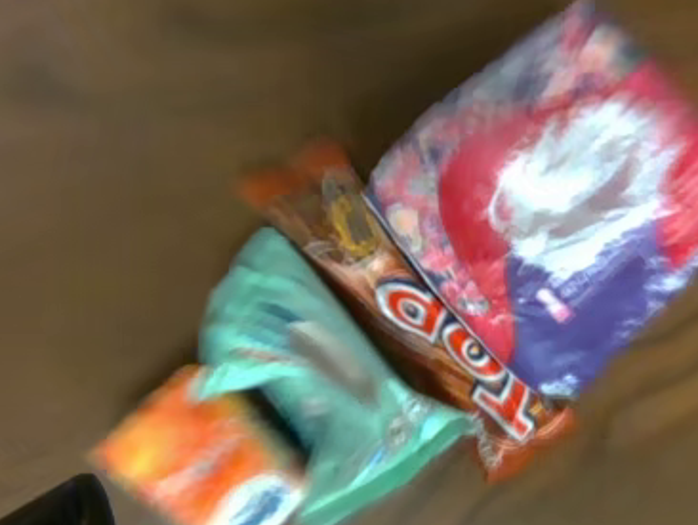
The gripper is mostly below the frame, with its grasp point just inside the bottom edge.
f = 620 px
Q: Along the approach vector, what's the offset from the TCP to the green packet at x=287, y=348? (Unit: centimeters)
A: 14.2 centimeters.
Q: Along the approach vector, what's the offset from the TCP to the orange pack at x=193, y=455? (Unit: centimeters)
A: 12.3 centimeters.
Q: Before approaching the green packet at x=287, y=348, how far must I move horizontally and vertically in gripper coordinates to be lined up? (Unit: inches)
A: 1.9 inches to the left, 2.0 inches down.
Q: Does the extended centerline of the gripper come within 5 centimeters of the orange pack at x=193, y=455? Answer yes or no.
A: No.
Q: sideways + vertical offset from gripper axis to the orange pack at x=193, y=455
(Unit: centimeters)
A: 8.5 centimeters to the left, 8.9 centimeters down.
